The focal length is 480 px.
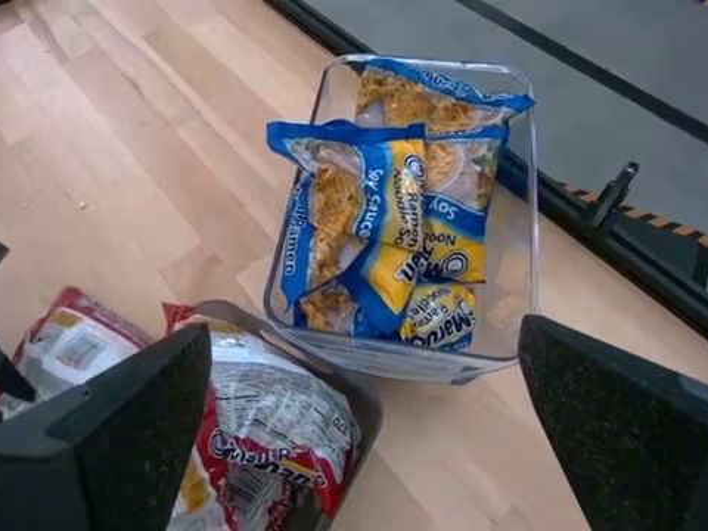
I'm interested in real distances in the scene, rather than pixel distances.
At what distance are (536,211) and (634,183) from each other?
1429mm

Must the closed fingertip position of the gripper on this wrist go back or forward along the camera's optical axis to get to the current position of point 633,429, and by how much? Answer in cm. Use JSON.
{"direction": "back", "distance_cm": 3.4}

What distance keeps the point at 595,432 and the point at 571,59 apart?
2.008 meters

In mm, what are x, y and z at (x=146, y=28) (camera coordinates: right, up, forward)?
(-250, 285, 556)

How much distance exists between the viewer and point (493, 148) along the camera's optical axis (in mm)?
337

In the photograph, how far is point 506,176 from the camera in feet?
1.153

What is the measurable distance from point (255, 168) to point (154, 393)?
1.303ft

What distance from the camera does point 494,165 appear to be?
33.5 centimetres

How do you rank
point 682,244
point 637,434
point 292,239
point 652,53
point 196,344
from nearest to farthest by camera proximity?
point 637,434 → point 196,344 → point 292,239 → point 682,244 → point 652,53

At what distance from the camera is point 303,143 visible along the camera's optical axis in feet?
0.978

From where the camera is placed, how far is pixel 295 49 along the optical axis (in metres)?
0.531

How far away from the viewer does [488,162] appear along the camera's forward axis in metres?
0.334

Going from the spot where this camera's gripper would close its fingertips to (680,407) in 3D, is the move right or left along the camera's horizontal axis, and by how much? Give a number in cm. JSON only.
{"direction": "right", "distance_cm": 4.2}

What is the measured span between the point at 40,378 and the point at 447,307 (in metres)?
0.290

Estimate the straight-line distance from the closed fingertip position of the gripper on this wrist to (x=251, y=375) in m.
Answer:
0.164

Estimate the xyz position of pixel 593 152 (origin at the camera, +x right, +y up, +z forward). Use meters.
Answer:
(0.757, 0.359, 1.568)

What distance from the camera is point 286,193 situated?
1.433 ft

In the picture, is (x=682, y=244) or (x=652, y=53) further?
(x=652, y=53)

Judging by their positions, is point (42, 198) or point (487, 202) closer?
point (487, 202)

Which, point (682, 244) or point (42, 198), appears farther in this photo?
point (682, 244)

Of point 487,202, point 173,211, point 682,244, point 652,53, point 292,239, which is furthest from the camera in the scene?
point 652,53

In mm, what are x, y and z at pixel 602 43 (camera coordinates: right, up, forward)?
(912, 819, 1818)

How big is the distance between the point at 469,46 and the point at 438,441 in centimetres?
180.7

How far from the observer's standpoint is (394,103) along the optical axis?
1.214 feet

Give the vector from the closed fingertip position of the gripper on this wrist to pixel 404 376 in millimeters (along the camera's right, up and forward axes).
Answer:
(30, -56, 213)

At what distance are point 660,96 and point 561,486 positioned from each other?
5.813 ft

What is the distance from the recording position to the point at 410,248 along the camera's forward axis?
0.302 m
